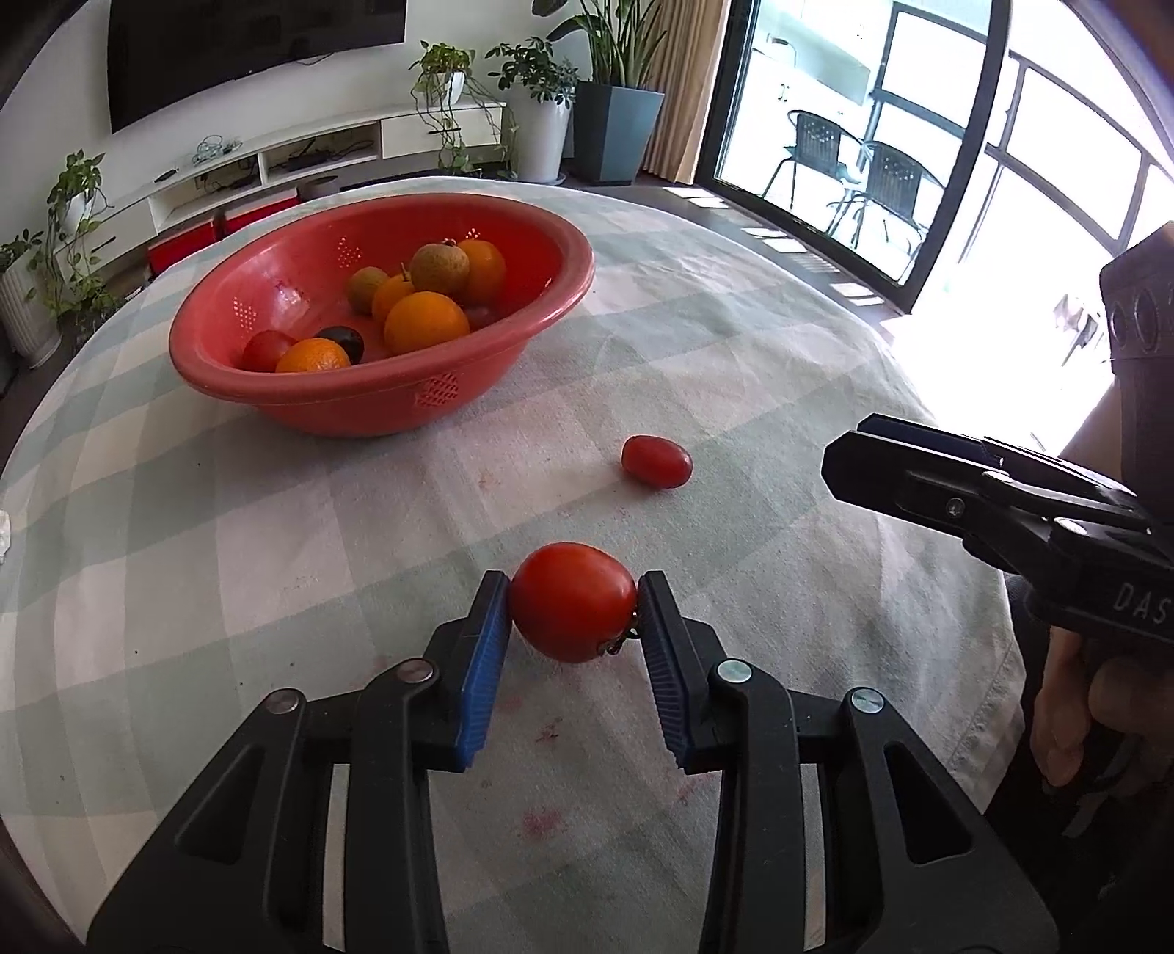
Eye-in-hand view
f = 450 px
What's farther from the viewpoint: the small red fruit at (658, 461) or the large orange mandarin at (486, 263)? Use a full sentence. Of the small red fruit at (658, 461) and the large orange mandarin at (486, 263), the more distant from the viewpoint is the large orange mandarin.
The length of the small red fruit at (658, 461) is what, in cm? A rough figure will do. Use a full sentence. A ruler laid along the small red fruit at (658, 461) would read about 3 centimeters.
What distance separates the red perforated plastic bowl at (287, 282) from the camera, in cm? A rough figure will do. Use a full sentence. The depth of the red perforated plastic bowl at (287, 282) is 20 centimeters.
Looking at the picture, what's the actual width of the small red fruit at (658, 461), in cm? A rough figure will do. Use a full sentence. A gripper closing on the small red fruit at (658, 461) needs an opening of about 2 centimeters.
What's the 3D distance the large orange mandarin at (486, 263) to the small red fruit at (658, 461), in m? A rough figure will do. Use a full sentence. The distance of the large orange mandarin at (486, 263) from the small red fruit at (658, 461) is about 0.13 meters.
